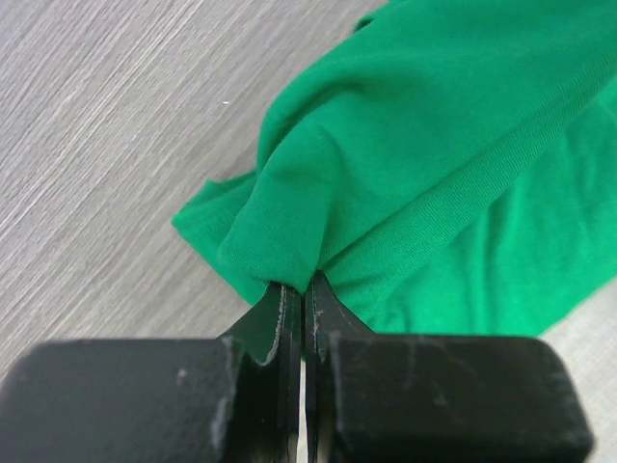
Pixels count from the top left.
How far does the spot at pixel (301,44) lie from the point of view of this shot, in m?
0.225 metres
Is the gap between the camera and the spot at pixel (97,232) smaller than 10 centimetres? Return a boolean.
False
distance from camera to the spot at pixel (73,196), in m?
0.237 metres
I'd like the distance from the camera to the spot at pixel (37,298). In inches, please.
9.4 inches
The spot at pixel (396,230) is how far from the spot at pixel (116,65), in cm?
20.7 centimetres
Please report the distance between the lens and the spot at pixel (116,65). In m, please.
0.234 metres
